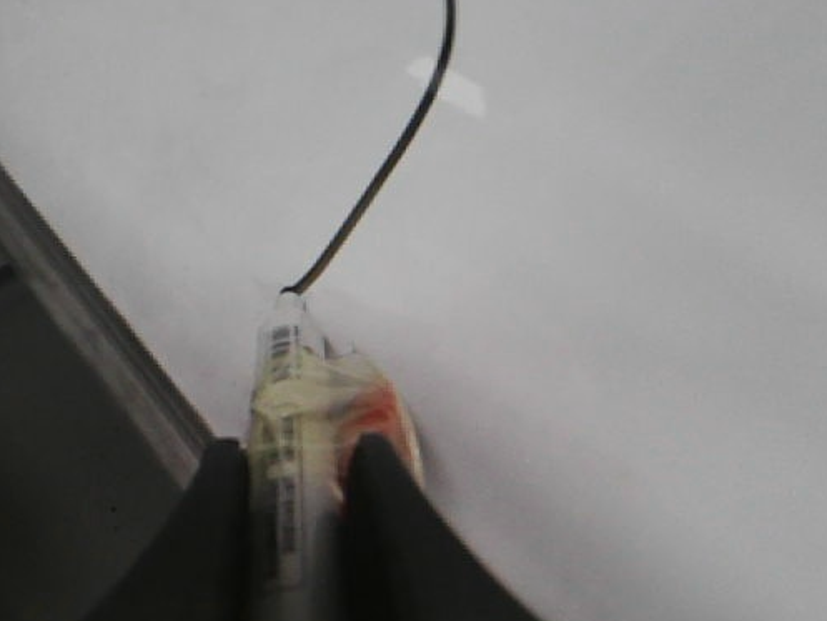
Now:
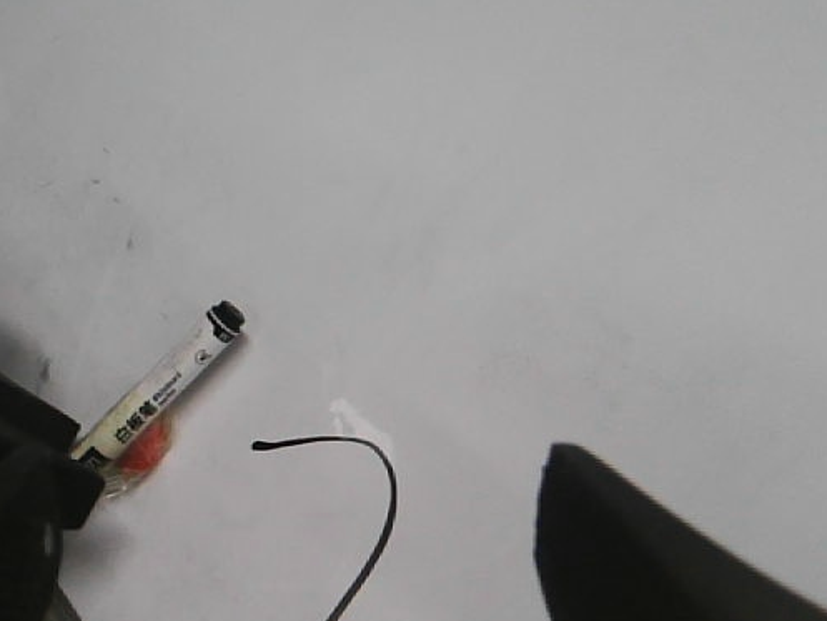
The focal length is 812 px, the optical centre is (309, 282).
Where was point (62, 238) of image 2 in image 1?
out of view
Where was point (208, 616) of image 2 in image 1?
[201, 216]
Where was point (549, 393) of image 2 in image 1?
out of view
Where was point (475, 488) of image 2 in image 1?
out of view
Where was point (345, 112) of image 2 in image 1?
out of view
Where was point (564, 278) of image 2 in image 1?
out of view
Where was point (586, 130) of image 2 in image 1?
out of view
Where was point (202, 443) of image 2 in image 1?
out of view
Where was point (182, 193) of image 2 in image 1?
out of view
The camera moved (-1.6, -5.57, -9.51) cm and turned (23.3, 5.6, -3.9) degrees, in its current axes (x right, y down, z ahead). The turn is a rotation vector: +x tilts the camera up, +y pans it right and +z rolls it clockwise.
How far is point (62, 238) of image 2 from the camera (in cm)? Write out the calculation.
Match in image 1: out of view, so can't triangulate
Depth ≈ 42.5 cm
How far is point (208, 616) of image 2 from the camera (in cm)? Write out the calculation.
Match in image 1: (201, 216)
Lens distortion: small
Without the rotation = (201, 216) rotated by (-23.3, -5.6, 3.9) degrees = (103, 547)
Parallax in x = 103 - 208 = -105 px
Pixels from centre = 103 - 309 = -206 px
Depth = (focal length · move right - pixels from centre · move ahead) / parallax = (812 · (-1.6) - (-206) · (-9.51)) / (-105) = (-1299.2 - 1959.06) / (-105) = -3258.26 / (-105) = 31.0 cm
